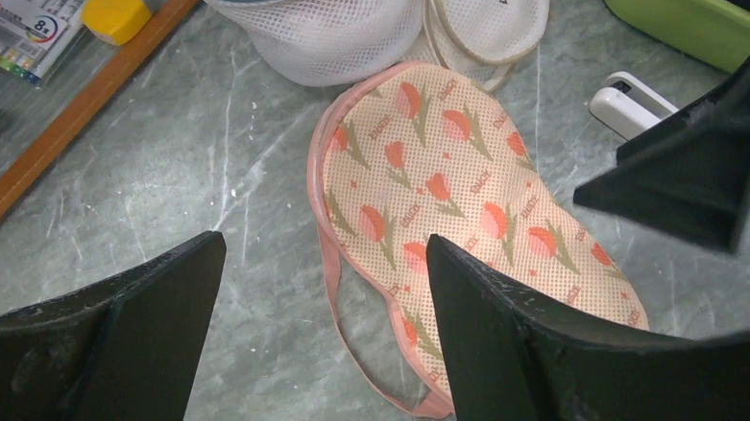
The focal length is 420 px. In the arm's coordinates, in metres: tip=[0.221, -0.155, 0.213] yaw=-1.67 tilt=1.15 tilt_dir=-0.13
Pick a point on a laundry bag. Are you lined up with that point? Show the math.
Laundry bag: at (423, 171)
Spot straight below the gripper: (313, 276)
Offset right in the image ≈ 0.085 m
Offset up in the image ≈ 0.083 m
Image right, in the arm's axes = (cos(yaw), sin(yaw)) = (cos(-1.67), sin(-1.67)) = (-0.099, -0.995)
Image up, in the arm's axes = (-sin(yaw), cos(yaw)) = (0.995, -0.099)
Move = offset right * image right + offset up * image up = 0.085 * (-0.099, -0.995) + 0.083 * (0.995, -0.099) = (0.074, -0.093) m
Target = tip + move = (0.221, -0.155) + (0.074, -0.093) = (0.295, -0.248) m
Distance to move = sqrt(0.074^2 + (-0.093)^2) = 0.119 m
Lined up (within 0.02 m)? 0.119 >= 0.02, so no
